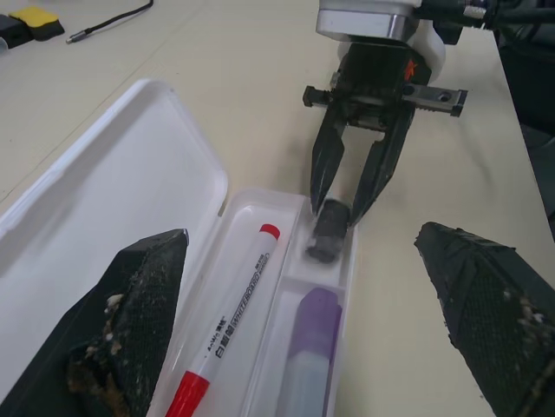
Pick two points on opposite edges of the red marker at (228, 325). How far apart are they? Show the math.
True size ~ 1.3 cm
Opposite edges: (216, 319), (236, 329)
Apparent size = sqrt((236 - 216)**2 + (329 - 319)**2) = 22 px
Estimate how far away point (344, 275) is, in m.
0.207
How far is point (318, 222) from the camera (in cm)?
21.6
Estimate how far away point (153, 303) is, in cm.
7.5
